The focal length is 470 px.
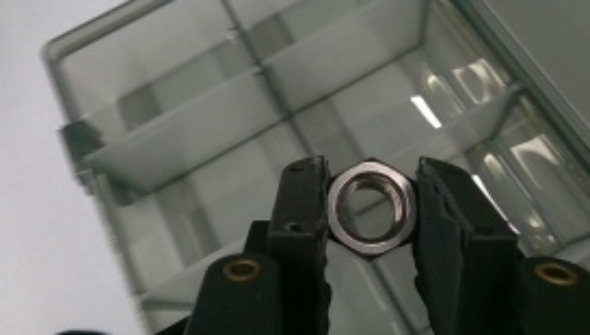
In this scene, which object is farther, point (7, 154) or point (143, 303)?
point (7, 154)

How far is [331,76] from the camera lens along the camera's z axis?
177 millimetres

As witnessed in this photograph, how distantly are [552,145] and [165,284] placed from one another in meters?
0.15

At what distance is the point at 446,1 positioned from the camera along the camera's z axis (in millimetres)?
166

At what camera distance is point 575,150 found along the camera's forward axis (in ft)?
0.45

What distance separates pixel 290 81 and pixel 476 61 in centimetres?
7.5

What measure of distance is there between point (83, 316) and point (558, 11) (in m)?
0.22

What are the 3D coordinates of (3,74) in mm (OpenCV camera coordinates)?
(-135, -43, 224)

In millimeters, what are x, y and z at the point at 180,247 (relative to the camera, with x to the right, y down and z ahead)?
(-43, 30, 181)

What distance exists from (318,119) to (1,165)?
0.14 meters

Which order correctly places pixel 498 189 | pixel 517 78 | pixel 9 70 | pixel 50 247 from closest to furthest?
pixel 517 78 < pixel 498 189 < pixel 50 247 < pixel 9 70

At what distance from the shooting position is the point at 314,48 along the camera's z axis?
0.513 ft

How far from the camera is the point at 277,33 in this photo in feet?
0.66

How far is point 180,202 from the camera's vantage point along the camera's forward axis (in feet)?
0.61

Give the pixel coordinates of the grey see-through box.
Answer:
[299, 104]

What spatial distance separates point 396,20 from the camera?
165mm

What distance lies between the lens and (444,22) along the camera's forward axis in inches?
7.11

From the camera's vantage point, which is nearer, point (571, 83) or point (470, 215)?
point (470, 215)
